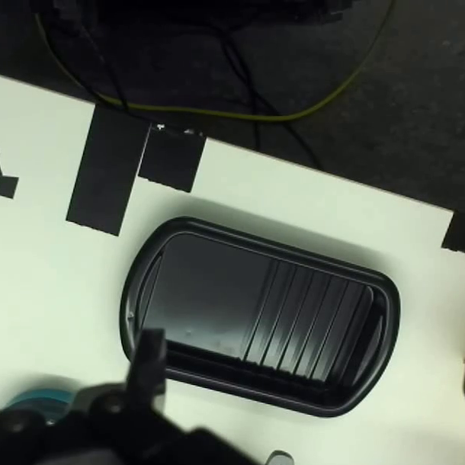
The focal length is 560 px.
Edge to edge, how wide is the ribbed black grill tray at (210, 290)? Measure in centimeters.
15.1 centimeters

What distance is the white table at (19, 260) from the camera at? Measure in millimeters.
518 millimeters

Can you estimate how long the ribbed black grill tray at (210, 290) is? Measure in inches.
10.1 inches

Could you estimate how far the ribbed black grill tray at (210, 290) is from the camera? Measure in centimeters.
53.1 centimeters

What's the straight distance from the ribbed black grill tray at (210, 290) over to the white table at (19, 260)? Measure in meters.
0.179 meters

